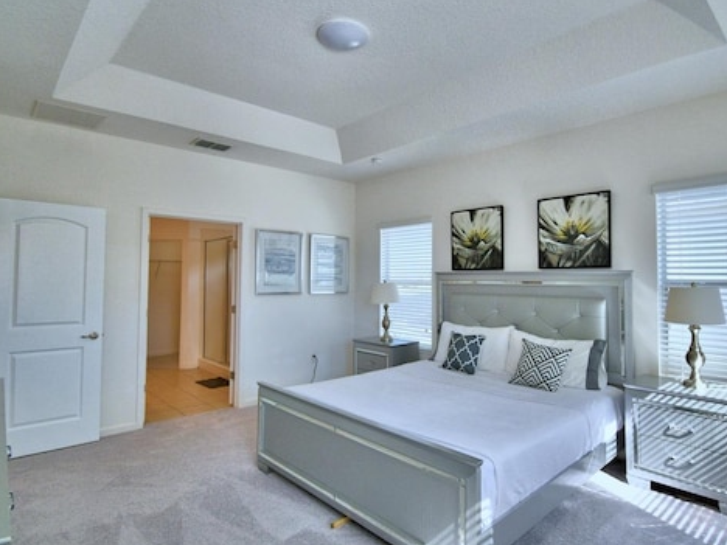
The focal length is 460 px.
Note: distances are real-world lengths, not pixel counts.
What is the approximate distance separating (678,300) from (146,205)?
442cm

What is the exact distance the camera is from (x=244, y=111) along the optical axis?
417 cm

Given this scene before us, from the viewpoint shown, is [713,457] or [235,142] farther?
[235,142]

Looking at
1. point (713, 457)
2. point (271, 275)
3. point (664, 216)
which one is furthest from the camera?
point (271, 275)

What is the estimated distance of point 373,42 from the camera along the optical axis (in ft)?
9.69

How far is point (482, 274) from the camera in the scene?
4366 mm

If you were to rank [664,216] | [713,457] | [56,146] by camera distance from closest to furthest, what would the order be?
[713,457]
[664,216]
[56,146]

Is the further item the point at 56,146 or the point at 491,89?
the point at 56,146

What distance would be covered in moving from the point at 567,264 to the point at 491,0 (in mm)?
2171

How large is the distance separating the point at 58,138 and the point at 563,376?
445 centimetres

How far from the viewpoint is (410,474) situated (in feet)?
7.35

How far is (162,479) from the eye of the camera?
330cm

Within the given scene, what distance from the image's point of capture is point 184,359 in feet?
24.2

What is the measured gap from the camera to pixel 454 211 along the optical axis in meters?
4.71

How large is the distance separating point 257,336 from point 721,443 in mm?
4191

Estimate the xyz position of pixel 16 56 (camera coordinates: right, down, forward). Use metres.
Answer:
(-2.01, -1.27, 2.88)

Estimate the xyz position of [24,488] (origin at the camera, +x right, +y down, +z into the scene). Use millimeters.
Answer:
(-2155, 1382, 3221)

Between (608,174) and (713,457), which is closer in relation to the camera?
(713,457)

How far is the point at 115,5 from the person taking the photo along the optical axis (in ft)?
8.12

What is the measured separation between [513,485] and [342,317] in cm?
394

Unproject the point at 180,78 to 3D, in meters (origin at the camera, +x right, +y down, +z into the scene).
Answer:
(-1.38, -1.49, 3.66)

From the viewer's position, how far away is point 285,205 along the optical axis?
17.7 ft

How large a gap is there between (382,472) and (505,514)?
63 cm
